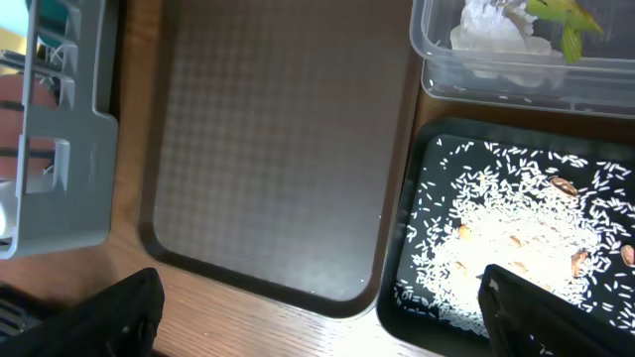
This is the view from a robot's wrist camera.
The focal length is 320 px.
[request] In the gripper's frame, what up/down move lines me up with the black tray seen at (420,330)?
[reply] down 17.1 centimeters
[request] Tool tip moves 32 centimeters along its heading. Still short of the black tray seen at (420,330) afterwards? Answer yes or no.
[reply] no
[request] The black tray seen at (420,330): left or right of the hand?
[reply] right
